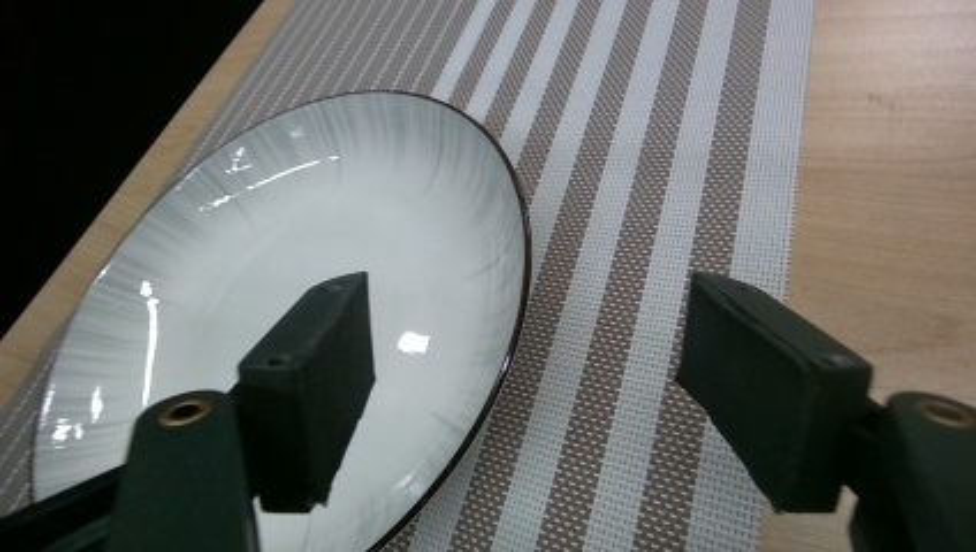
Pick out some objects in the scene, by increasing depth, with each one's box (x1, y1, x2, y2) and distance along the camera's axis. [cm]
striped woven placemat: [0, 0, 813, 550], 17.6 cm
white plate: [35, 92, 529, 550], 19.3 cm

